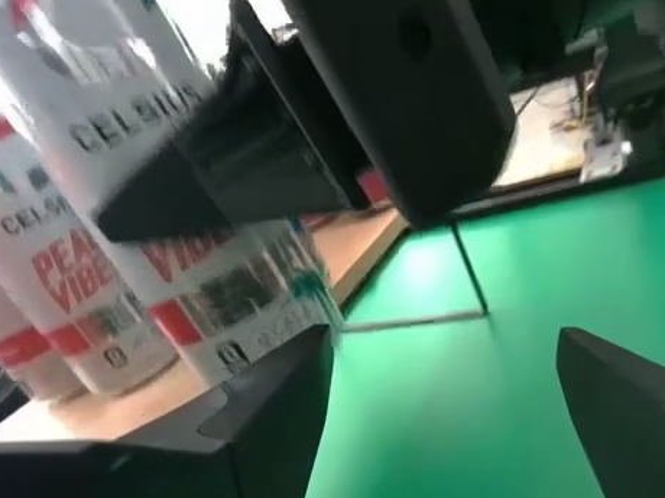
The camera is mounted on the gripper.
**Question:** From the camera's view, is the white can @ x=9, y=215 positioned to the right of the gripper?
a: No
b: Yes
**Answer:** a

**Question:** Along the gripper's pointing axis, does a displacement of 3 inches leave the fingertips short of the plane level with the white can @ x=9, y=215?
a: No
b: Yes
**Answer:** b

